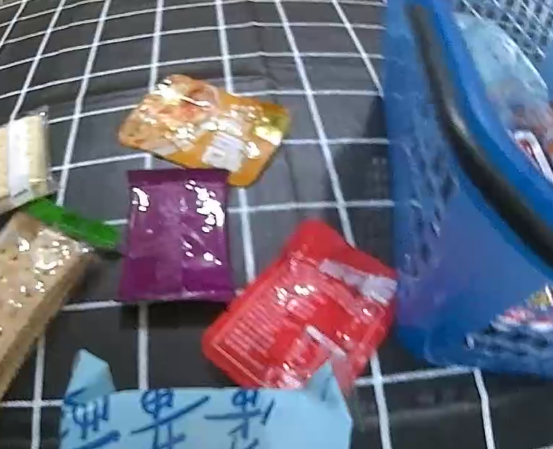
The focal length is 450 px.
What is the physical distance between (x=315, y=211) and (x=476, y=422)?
0.134m

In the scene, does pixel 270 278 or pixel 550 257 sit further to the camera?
pixel 270 278

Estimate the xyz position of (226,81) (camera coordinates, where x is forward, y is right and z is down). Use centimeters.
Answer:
(29.9, -3.1, -10.1)

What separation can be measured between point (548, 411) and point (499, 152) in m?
0.171

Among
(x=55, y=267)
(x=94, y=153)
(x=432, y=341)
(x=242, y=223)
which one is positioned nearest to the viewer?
(x=432, y=341)

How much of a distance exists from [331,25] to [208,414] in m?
0.342

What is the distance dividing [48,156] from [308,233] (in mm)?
165

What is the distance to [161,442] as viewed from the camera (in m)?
0.084

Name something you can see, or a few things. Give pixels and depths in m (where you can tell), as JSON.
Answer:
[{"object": "cracker pack", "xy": [2, 306], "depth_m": 0.184}, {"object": "blue mesh basket", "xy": [446, 262]}]

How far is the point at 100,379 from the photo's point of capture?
9.0cm

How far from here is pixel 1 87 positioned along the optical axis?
30.5cm

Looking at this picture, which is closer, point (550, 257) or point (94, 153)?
point (550, 257)

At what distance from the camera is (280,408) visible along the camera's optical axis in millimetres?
94

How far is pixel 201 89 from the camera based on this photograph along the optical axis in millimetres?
284

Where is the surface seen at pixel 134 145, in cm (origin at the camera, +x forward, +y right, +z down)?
(25.7, -8.3, -5.0)

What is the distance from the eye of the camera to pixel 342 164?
10.14 inches

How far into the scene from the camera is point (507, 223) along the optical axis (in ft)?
0.263

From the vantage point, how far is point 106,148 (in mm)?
259
